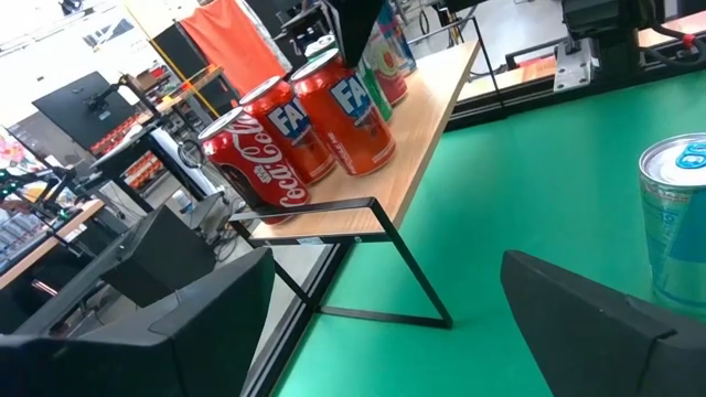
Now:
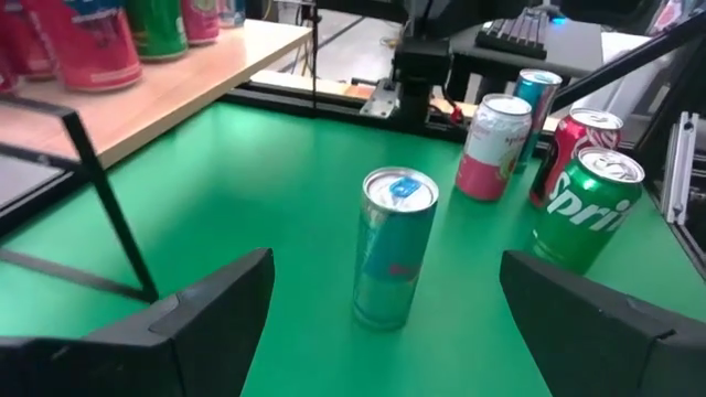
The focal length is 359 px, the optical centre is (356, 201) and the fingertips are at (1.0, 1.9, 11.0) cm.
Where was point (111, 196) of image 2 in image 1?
[405, 247]
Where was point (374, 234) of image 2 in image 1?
[676, 215]
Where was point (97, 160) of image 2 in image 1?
[393, 226]
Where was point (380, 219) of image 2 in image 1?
[682, 199]
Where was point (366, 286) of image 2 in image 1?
[678, 271]
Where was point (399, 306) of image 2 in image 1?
out of view
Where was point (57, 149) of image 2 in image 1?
[363, 228]
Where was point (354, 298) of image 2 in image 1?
[659, 287]
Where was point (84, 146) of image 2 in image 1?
[385, 219]
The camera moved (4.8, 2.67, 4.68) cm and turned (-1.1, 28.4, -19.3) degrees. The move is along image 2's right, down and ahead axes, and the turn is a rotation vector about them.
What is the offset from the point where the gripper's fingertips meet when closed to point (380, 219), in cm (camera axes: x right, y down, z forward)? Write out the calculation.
Same point in image 1: (682, 199)
Lens distortion: small
Without the rotation = (682, 199) rotated by (1.1, -28.4, 19.3) degrees = (435, 250)
Disparity in x = 435 - 380 = 55 px
Pixels from centre = 435 - 356 = 79 px
Depth = (focal length · move right - pixels from centre · move ahead) / disparity = (359 · 4.8 - 79 · 4.68) / 55 = (1723.2 - 369.72) / 55 = 1353.48 / 55 = 24.6 cm
Right of the camera = (x - centre x) · depth / focal length = (380 - 356) · 24.6 / 359 = 1.6 cm
Down from the camera = (y - centre y) · depth / focal length = (219 - 201) · 24.6 / 359 = 1.2 cm
Offset = (right, down, depth) - fingertips = (1.6, 1.2, 24.6) - (1.0, 1.9, 11.0) = (0.6, -0.7, 13.6) cm
Between the fingers? no
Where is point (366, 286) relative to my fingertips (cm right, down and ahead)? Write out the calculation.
Same point in image 1: (678, 271)
Lens distortion: small
Without the rotation = (678, 271) rotated by (1.1, -28.4, 19.3) degrees = (416, 303)
Disparity in x = 416 - 366 = 50 px
Pixels from centre = 416 - 356 = 60 px
Depth = (focal length · move right - pixels from centre · move ahead) / disparity = (359 · 4.8 - 60 · 4.68) / 50 = (1723.2 - 280.8) / 50 = 1442.4 / 50 = 28.8 cm
Right of the camera = (x - centre x) · depth / focal length = (366 - 356) · 28.8 / 359 = 0.8 cm
Down from the camera = (y - centre y) · depth / focal length = (286 - 201) · 28.8 / 359 = 6.8 cm
Offset = (right, down, depth) - fingertips = (0.8, 6.8, 28.8) - (1.0, 1.9, 11.0) = (-0.2, 4.9, 17.8) cm
Between the fingers? no
